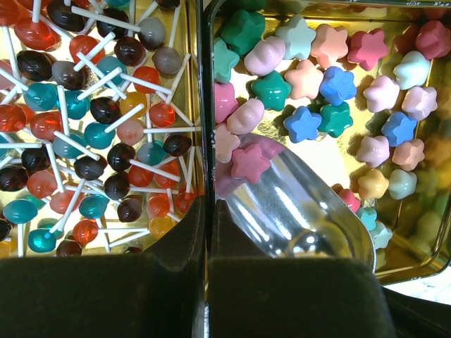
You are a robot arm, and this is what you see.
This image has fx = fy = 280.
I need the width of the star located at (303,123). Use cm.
Roughly 2.4 cm.
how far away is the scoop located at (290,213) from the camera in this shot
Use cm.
The depth is 17.1 cm.
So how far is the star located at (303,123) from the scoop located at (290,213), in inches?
It comes to 2.2 in.
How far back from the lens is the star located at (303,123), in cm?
17.3 cm or so.
